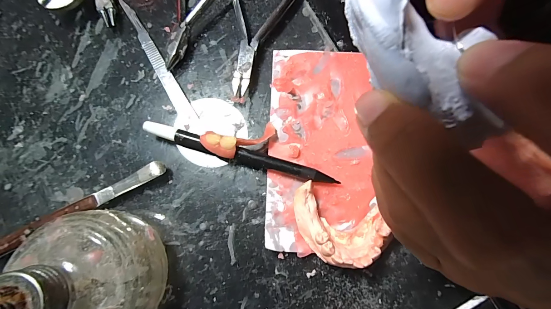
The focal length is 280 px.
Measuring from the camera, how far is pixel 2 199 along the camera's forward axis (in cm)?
19.0

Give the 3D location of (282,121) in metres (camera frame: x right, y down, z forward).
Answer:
(0.005, -0.024, 0.196)

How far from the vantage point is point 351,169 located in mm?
187

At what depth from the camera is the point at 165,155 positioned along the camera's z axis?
196mm

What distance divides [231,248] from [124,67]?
0.156 metres

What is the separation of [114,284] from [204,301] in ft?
0.197

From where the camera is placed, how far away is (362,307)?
17.5 centimetres

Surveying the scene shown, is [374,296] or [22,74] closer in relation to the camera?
[374,296]

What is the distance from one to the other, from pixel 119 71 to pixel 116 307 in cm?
16.2

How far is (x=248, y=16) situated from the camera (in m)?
0.219

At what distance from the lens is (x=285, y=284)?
177mm

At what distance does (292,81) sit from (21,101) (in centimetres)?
20.2

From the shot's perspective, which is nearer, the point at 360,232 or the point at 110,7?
the point at 360,232

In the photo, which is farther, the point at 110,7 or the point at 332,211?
the point at 110,7

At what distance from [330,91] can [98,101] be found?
171mm

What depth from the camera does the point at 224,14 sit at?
218 millimetres

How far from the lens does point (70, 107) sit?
204 millimetres

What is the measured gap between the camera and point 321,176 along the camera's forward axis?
7.11 inches

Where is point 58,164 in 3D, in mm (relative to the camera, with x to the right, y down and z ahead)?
(-153, 7, 195)

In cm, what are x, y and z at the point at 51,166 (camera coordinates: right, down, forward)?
(-15.8, 0.9, 19.4)

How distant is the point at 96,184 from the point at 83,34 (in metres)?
0.119
